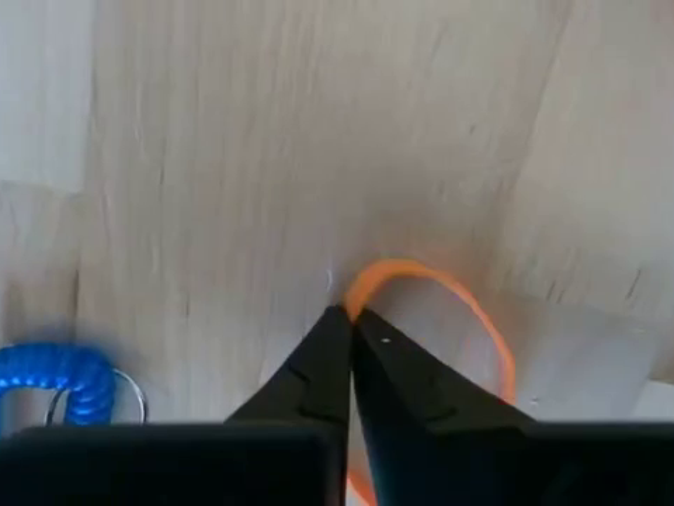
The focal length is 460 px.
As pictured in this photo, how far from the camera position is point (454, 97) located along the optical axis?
88mm

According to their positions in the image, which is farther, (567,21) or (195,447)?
(567,21)

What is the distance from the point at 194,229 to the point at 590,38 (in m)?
0.08

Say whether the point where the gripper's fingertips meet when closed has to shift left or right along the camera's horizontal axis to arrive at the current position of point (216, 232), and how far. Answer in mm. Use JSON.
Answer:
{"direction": "left", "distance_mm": 29}

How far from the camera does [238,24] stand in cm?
8.2

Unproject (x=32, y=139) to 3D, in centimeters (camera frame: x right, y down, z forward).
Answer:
(-6.0, -2.2, 8.6)

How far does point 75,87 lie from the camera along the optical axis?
84 millimetres

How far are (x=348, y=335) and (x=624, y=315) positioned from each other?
0.06m

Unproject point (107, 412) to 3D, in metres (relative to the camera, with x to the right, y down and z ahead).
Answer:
(-0.053, 0.037, 0.102)

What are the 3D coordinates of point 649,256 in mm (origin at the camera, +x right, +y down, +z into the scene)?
(66, 1, 99)

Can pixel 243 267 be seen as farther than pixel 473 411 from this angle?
Yes

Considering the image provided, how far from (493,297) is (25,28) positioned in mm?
107

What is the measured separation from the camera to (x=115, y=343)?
0.10 meters

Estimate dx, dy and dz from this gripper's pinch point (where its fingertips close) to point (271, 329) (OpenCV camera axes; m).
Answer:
(-0.019, -0.001, -0.009)

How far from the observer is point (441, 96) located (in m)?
0.09

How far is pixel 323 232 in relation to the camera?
0.310 ft

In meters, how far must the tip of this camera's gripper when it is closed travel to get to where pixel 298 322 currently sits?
0.02

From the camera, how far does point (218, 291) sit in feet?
0.32

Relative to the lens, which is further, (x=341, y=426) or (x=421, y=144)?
(x=421, y=144)

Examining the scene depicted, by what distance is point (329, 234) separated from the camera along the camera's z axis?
9.5 centimetres

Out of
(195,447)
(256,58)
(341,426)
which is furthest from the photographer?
(256,58)

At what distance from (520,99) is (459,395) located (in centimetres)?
5.8

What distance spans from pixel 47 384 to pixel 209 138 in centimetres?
6.5

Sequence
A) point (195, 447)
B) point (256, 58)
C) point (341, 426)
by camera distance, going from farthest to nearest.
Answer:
point (256, 58), point (341, 426), point (195, 447)

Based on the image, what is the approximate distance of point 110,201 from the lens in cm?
9.1

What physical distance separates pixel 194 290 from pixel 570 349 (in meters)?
0.09
